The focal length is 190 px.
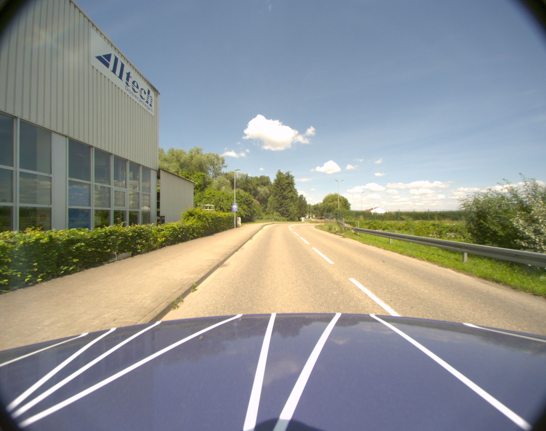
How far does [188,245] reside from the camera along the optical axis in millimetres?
9400

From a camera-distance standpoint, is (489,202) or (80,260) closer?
(80,260)

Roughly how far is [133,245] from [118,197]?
5309mm

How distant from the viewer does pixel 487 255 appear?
542cm

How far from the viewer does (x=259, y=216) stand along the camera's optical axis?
180 feet

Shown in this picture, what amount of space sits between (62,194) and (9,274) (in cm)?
482

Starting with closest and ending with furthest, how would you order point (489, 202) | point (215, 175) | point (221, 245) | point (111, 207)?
point (489, 202), point (221, 245), point (111, 207), point (215, 175)

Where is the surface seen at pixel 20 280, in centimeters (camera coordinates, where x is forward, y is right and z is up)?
(351, -463, -115)

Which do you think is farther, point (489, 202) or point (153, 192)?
point (153, 192)

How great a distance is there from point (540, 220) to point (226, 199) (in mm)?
30900

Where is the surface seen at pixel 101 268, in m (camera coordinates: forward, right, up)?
(5.17, -4.66, -1.37)

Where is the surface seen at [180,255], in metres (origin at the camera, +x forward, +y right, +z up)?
(7.31, -3.55, -1.44)

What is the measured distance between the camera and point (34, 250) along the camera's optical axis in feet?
12.2

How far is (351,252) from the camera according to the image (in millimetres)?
8998

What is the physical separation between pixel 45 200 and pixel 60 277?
4.38 metres

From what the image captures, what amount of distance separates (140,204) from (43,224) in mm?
4290

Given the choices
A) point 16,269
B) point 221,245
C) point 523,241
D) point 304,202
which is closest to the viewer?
point 16,269

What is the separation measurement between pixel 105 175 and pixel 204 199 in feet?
69.8

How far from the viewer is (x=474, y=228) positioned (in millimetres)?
7009

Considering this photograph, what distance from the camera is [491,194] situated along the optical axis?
19.9ft

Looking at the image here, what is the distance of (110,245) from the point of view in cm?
543

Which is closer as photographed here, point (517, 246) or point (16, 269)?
point (16, 269)

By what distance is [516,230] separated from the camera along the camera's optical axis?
218 inches
